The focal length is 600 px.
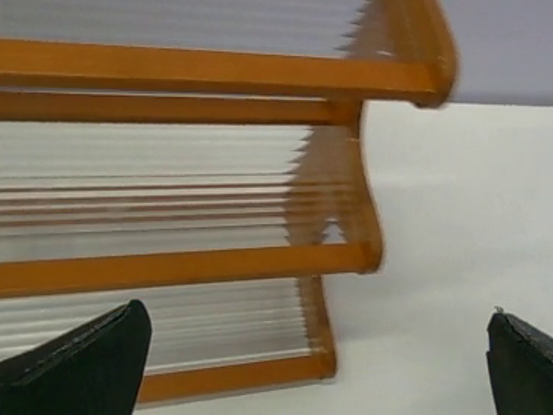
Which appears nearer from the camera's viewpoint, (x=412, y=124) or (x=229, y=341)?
(x=229, y=341)

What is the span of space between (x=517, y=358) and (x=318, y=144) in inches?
15.30

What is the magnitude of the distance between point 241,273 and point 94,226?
216mm

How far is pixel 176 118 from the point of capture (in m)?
0.44

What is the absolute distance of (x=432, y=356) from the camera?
21.95 inches

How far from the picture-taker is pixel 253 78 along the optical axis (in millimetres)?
290

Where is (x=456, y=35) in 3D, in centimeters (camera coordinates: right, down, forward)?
(19.9, -18.9, 65.0)

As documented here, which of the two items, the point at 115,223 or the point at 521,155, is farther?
the point at 521,155

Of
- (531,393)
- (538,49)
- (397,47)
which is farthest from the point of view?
(538,49)

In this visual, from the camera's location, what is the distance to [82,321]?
50.6cm

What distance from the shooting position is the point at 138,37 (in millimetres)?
339

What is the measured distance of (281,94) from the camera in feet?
0.98

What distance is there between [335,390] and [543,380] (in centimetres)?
43.9

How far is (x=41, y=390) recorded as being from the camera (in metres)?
0.10

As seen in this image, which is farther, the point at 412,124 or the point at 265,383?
the point at 412,124

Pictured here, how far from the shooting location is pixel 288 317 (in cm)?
54.3

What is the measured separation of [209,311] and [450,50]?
318mm

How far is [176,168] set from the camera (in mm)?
586

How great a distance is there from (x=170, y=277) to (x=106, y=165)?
234 millimetres

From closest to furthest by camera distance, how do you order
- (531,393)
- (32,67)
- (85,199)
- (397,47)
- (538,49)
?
1. (531,393)
2. (32,67)
3. (397,47)
4. (85,199)
5. (538,49)

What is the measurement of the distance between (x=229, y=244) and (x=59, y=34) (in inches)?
11.08

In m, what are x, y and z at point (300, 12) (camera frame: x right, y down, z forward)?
(0.015, -0.112, 0.352)

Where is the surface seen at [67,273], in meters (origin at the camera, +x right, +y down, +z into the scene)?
(-0.122, 0.039, 0.360)
